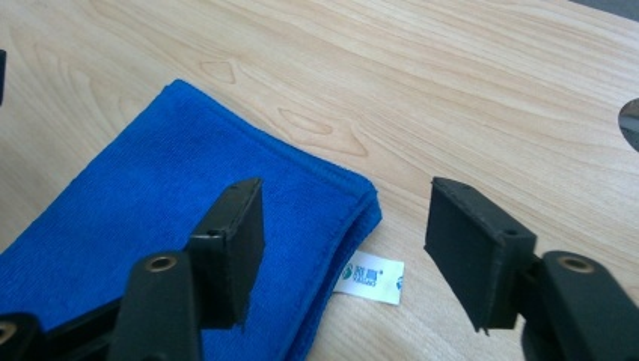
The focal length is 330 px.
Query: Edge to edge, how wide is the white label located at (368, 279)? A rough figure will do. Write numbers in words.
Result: twenty millimetres
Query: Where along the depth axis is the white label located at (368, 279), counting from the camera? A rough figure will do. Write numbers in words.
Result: one hundred fifty-five millimetres
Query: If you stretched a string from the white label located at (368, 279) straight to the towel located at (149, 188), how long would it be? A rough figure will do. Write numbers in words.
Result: one hundred twenty-four millimetres
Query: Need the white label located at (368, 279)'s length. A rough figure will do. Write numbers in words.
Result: twenty-nine millimetres
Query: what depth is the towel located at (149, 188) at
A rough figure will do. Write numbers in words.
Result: one hundred seventy-seven millimetres
